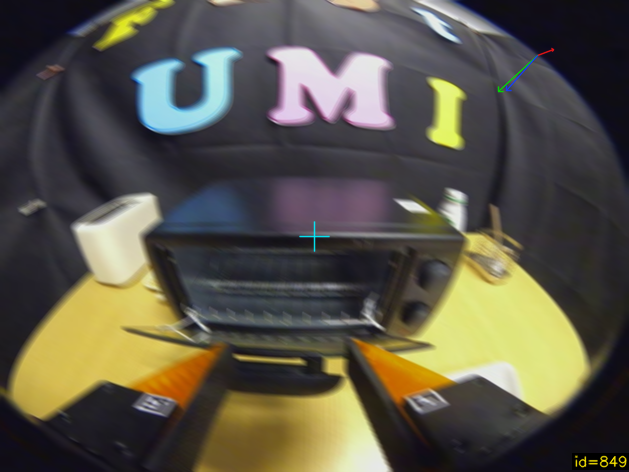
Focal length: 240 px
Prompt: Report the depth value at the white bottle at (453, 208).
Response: About 39.7 cm.

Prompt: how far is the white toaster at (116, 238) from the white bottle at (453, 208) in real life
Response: About 63.5 cm.

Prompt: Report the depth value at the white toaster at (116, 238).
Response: About 32.8 cm.

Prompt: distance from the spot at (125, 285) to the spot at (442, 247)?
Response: About 53.7 cm.

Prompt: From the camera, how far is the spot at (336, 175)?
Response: About 66.3 cm.

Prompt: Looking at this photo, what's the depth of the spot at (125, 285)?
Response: About 35.9 cm.

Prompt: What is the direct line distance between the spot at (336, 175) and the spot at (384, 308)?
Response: About 50.6 cm.

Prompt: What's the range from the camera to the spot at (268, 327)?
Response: About 25.2 cm.

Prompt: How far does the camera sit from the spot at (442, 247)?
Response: About 20.7 cm.

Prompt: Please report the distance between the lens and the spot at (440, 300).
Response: About 24.7 cm.

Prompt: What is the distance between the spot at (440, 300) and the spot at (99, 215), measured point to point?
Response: About 60.6 cm.

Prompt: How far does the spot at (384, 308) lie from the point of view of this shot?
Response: About 25.0 cm.

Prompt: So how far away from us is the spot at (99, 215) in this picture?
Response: About 33.4 cm.

